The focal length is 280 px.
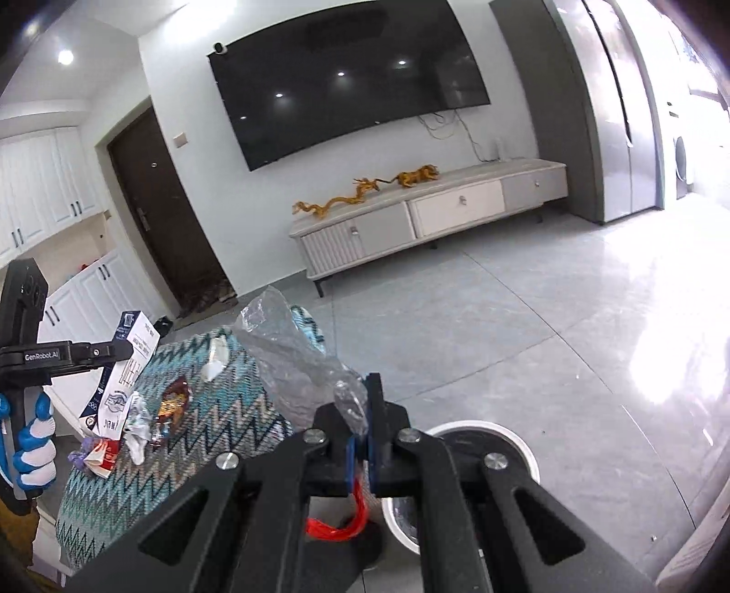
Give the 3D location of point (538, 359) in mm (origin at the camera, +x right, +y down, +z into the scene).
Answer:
(568, 167, 761)

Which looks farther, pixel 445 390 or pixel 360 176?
pixel 360 176

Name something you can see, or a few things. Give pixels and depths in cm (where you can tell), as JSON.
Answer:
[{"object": "crumpled clear plastic bag", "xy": [292, 356]}, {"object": "round white bin", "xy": [503, 434], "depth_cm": 38.4}, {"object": "red strip", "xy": [339, 533]}]

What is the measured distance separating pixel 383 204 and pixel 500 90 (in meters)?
1.26

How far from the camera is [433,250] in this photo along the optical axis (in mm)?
1628

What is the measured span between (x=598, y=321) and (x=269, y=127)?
182.2 cm

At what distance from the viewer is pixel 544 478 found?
1.529ft

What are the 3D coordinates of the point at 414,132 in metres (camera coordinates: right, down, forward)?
(0.322, -1.065, 1.440)

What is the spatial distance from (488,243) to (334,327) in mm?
1008

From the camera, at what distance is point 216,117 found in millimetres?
1231

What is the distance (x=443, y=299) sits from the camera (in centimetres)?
120.2

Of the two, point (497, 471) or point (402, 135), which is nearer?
point (497, 471)

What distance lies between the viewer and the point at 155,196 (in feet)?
6.26

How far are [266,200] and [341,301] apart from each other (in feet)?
2.54

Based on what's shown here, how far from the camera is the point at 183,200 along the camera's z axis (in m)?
1.97

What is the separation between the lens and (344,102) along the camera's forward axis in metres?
1.27

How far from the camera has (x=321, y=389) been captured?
0.11 meters
